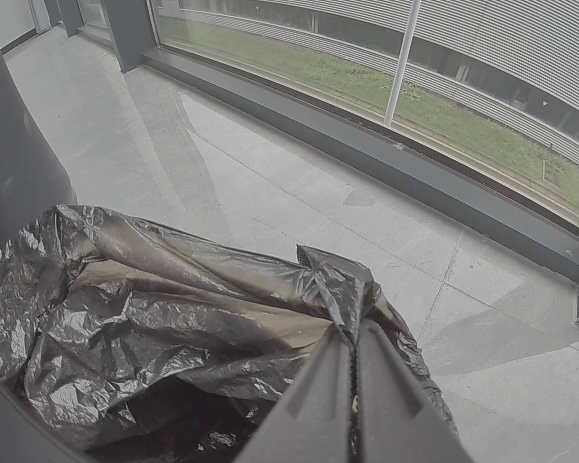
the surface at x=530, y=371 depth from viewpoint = 25 cm
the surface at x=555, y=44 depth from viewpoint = 16 cm
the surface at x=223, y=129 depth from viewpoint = 57 cm
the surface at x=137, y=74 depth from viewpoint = 77 cm
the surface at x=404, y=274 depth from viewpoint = 36 cm
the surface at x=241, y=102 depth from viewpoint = 58 cm
